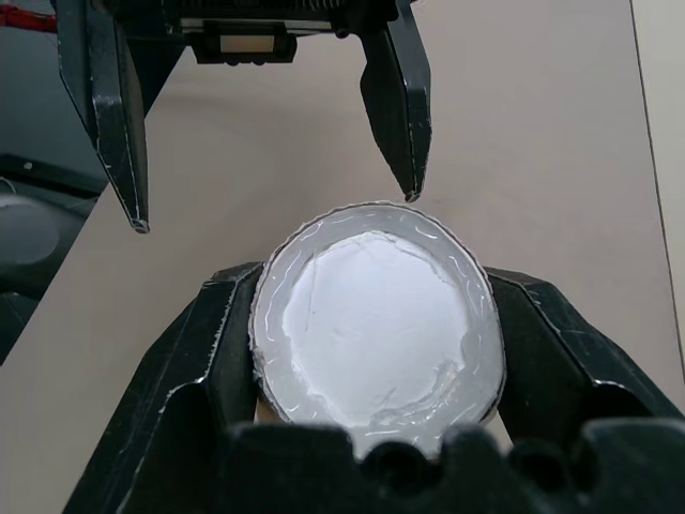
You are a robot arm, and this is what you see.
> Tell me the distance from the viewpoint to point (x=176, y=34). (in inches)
Maybe 5.0 inches.
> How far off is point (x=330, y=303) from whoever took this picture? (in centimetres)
I'd say 8.4 centimetres.
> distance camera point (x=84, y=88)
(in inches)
Around 3.9 inches.
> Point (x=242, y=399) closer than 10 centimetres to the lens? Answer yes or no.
yes
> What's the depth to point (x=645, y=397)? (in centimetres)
Roughly 5.8 centimetres from the viewpoint.
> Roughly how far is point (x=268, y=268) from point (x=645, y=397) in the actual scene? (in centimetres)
~6.7 centimetres
